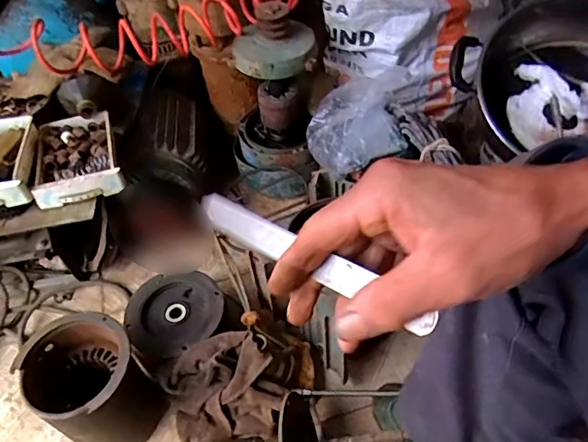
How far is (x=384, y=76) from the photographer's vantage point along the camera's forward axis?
811 millimetres

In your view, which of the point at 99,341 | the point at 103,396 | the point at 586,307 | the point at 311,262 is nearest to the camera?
the point at 311,262

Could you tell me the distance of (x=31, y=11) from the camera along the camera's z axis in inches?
36.34

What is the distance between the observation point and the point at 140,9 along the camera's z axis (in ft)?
3.238

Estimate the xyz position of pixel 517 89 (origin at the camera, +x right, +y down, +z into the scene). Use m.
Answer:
(0.412, -0.242, 0.909)

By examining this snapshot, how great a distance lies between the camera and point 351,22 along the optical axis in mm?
904

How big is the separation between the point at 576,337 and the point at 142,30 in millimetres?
970

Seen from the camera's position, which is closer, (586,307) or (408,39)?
(586,307)

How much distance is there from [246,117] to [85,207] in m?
0.405

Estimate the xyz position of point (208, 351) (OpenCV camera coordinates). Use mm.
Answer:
(-119, 183, 688)

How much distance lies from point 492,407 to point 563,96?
604mm

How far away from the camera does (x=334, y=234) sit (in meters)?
0.240

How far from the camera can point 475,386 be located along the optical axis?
0.479m

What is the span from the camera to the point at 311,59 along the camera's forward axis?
2.724 ft

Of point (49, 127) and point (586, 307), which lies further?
point (49, 127)

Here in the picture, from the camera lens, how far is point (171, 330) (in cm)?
73.2

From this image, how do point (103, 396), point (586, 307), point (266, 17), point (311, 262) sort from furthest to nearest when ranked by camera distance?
point (266, 17)
point (103, 396)
point (586, 307)
point (311, 262)

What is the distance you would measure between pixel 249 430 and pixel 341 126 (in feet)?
1.662

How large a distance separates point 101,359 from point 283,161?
1.551ft

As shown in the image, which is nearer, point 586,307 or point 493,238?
point 493,238

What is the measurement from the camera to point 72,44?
0.916 meters

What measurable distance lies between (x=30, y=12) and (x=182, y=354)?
2.323ft

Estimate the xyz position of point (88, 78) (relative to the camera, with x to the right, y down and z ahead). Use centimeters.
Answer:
(-35.2, -24.5, 84.5)
